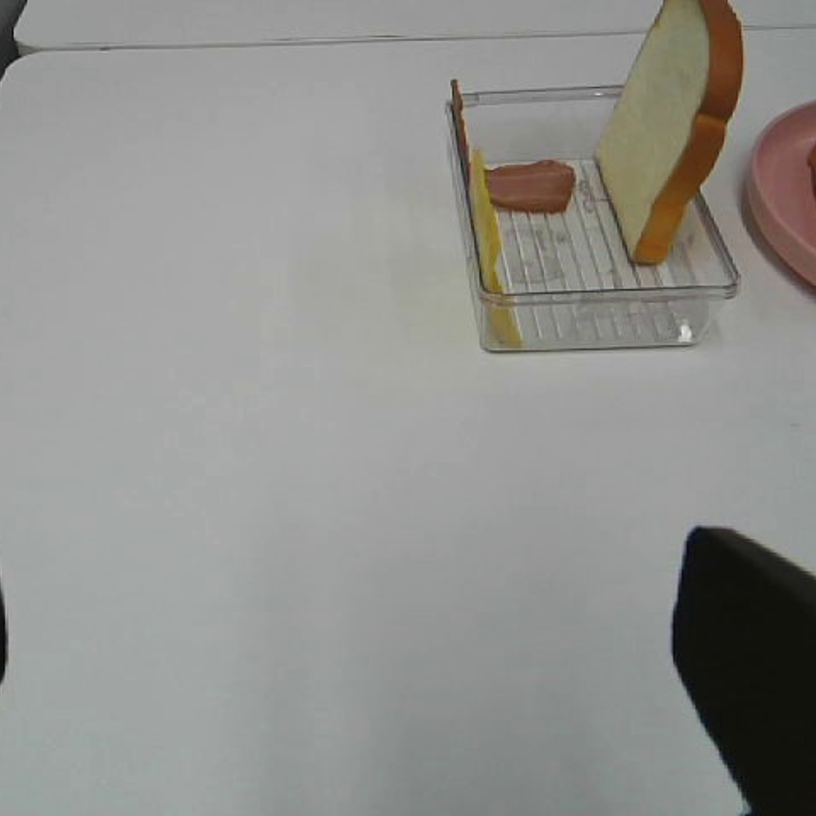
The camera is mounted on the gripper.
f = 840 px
Input: how far forward must the claw go to be level with the bread slice at (660, 143)
(in centimeters)
Output: 38.7 centimeters from the fingertips.
Input: I need to point straight at the bread slice at (660, 143). How much left/right, how much up/down, in centimeters?
Output: 18.7 centimeters right and 2.3 centimeters up, then it's aligned.
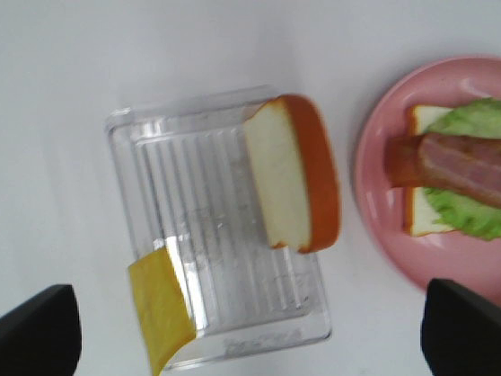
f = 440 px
Input: how far forward must the claw go to be level with the bread slice at (286, 139)
(in centimeters)
Output: 14.4 centimeters from the fingertips.
Input: I need to point straight at the bread slice at (286, 139). How much left/right, how much up/down, in centimeters?
Output: 2.3 centimeters right and 1.3 centimeters up, then it's aligned.
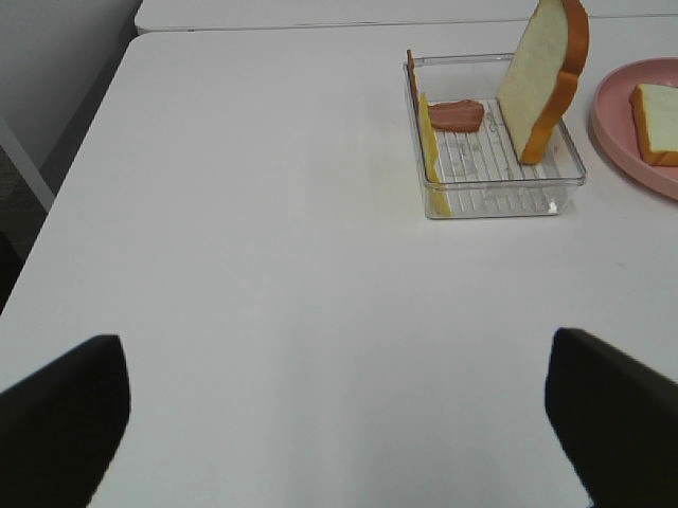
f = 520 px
Input: how far forward must the claw go to be level with the bread slice at (537, 89)
(in centimeters)
Output: 38.7 centimeters from the fingertips.
Input: I need to point straight at the bread slice at (537, 89). How much left/right, how much up/down, in centimeters?
Output: 18.7 centimeters right and 2.3 centimeters up, then it's aligned.
